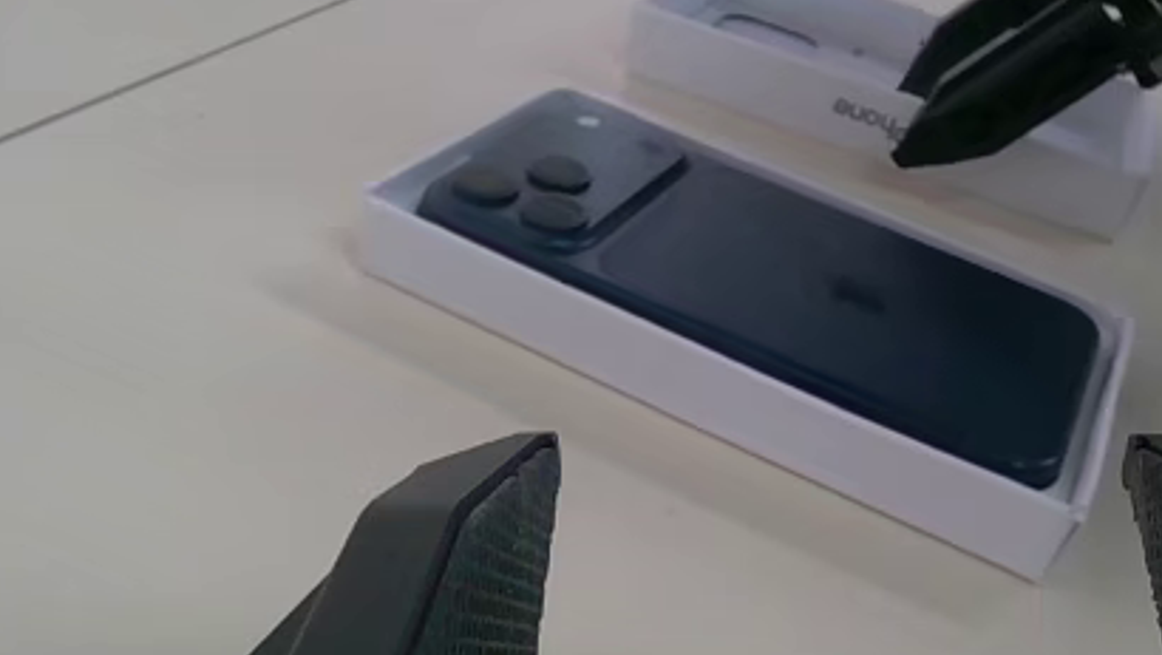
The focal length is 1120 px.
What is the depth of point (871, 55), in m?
0.43
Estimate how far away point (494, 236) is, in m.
0.24
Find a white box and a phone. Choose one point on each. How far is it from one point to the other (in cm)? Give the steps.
White box: pixel (707, 38), depth ≈ 37.8 cm
Phone: pixel (551, 191), depth ≈ 26.2 cm
Offset in the image plane ≈ 7.8 cm
Depth offset = 37.8 − 26.2 = 11.6 cm
Straight-line distance = √(offset in the image plane² + depth offset²) = √(7.8² + 11.6²) = 14.0 cm
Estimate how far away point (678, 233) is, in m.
0.26
